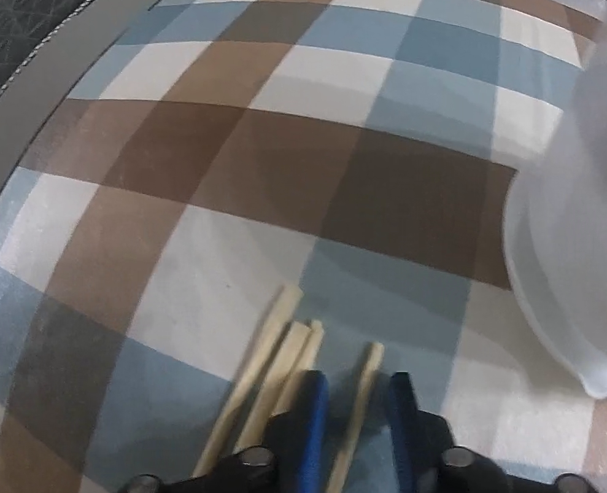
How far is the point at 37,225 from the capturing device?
0.583 ft

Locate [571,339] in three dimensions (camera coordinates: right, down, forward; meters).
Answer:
(0.084, 0.028, 0.096)

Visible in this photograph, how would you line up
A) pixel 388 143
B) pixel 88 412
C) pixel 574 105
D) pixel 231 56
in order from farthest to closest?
pixel 231 56 → pixel 388 143 → pixel 88 412 → pixel 574 105

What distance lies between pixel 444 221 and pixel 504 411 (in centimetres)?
7.8

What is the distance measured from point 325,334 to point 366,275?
0.088ft

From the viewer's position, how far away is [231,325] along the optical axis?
0.137 meters

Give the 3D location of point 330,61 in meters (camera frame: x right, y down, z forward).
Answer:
(0.012, -0.108, 0.202)

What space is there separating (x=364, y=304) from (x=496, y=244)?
0.060 meters

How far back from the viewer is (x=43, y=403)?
132 millimetres

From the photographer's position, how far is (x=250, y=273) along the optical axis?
0.477 feet

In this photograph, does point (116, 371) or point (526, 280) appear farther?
point (116, 371)

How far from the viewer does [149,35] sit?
25.3 cm

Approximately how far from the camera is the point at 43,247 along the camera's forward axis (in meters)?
0.169

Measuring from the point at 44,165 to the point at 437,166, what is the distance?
0.233 m

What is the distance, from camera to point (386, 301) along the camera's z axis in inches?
5.26

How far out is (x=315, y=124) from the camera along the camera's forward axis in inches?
7.01

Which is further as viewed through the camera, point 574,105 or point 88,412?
point 88,412

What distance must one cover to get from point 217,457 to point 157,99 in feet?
0.641

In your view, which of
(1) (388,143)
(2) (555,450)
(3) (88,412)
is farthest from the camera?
(1) (388,143)

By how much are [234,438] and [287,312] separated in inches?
1.94

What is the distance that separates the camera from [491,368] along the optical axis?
0.117 meters

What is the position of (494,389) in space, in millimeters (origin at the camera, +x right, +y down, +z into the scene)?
(66, 50, 113)

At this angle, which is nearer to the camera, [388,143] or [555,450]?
[555,450]
